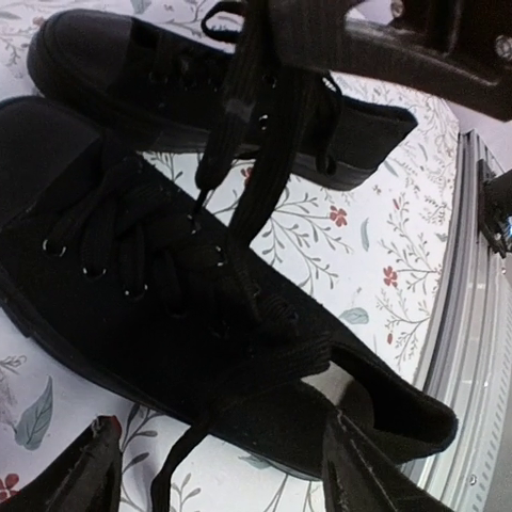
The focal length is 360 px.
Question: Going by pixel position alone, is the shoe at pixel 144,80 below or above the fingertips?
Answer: above

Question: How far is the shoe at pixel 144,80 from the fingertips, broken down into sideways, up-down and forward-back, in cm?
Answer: left by 3.8 / up by 9.3 / forward by 12.0

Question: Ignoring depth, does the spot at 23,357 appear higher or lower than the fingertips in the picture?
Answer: higher

